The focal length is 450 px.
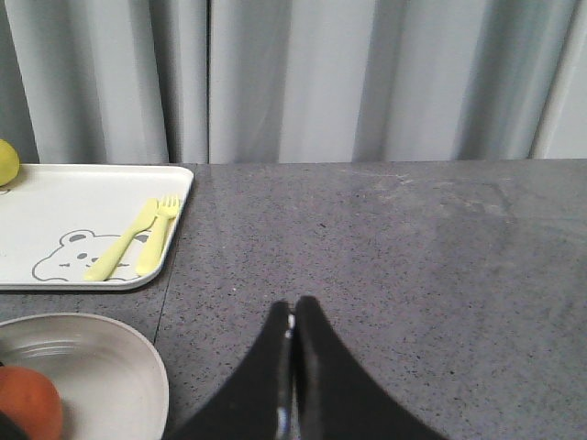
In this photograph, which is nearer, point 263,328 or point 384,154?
point 263,328

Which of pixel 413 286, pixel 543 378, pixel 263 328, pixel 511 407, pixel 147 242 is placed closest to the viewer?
pixel 263 328

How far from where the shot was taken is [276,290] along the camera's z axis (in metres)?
0.443

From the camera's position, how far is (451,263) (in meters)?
0.493

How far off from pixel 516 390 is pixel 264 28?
1.736 ft

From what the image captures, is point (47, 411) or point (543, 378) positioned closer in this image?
point (47, 411)

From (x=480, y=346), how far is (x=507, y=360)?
0.023 metres

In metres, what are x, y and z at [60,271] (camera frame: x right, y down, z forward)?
(-0.227, 0.062, 0.451)

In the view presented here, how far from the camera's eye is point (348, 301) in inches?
17.06

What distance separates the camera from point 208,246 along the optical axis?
0.506 meters

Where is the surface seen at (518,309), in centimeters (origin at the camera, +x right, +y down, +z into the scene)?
(21.6, 9.5, 43.1)

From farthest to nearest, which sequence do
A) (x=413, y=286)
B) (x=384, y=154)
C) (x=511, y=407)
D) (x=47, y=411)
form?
(x=384, y=154), (x=413, y=286), (x=511, y=407), (x=47, y=411)

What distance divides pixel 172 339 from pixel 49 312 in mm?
120

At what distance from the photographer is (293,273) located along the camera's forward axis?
1.535 ft

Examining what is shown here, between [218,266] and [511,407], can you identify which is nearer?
[511,407]

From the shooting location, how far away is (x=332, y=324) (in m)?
0.405

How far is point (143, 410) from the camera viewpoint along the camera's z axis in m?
0.320

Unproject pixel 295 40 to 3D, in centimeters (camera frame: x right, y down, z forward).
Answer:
(0.7, -24.1, 64.8)

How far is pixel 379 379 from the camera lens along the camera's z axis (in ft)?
1.161

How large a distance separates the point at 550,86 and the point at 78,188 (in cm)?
71.8

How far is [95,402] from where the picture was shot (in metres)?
0.328

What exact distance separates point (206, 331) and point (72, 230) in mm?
229

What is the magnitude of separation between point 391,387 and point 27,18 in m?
0.614
